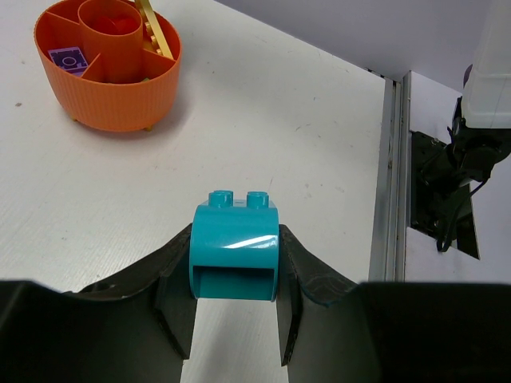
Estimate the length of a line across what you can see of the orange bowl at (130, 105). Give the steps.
True span ~ 13.8 cm
Opposite edges: (43, 65), (179, 65)
Span in pixels = 179 - 43 = 136 px
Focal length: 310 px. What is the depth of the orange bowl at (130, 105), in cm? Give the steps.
Depth = focal length * true span / span in pixels = 310 * 13.8 / 136 = 31.5 cm
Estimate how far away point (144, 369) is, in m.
0.074
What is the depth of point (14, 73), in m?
0.399
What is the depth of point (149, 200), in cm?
36.4
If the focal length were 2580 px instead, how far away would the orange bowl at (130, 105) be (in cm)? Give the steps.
Depth = focal length * true span / span in pixels = 2580 * 13.8 / 136 = 261.8 cm
